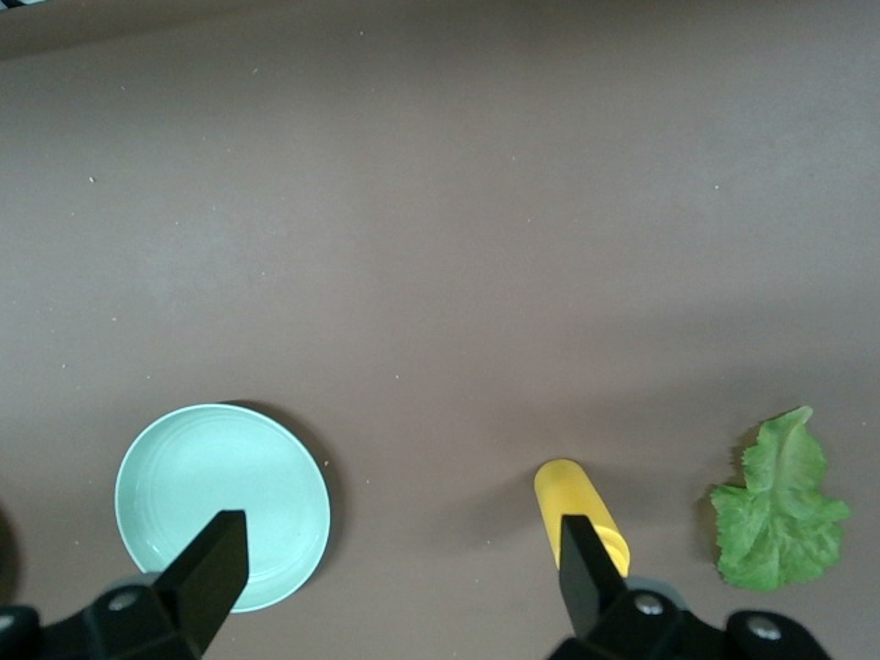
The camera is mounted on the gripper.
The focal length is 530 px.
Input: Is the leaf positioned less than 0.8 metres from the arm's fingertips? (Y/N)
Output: Y
